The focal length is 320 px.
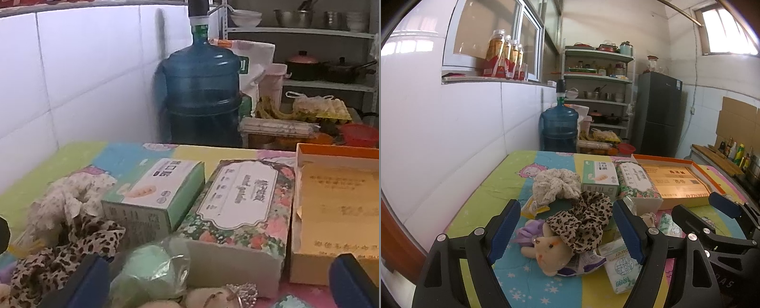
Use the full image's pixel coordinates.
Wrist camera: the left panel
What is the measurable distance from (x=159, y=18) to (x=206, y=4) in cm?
17.0

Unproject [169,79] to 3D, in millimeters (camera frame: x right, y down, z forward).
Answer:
(-69, -254, 1075)

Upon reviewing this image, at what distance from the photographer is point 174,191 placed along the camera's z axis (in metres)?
0.272

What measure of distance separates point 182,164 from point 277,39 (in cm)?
206.3

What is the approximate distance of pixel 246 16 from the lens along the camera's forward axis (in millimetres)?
1895

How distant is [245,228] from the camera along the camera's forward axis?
23.1cm

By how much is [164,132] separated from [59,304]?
1.090m

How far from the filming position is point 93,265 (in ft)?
0.345

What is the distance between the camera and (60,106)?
1.998ft

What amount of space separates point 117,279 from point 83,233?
5.2cm

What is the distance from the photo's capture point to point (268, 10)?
2.073 m

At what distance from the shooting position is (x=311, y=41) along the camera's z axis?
2.059m

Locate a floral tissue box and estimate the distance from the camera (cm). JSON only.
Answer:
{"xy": [243, 215], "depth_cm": 24.6}

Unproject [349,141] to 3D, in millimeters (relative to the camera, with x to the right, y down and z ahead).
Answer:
(629, -54, 1163)

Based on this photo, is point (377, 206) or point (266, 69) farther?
point (266, 69)

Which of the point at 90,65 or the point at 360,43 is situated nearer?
the point at 90,65

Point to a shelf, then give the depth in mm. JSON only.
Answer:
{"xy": [301, 31], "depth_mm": 1831}

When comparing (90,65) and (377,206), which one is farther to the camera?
(90,65)

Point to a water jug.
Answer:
[201,92]

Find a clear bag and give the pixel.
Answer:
(149, 273)

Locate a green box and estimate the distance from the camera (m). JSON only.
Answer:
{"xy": [156, 197], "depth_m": 0.269}

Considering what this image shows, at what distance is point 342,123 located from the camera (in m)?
1.376
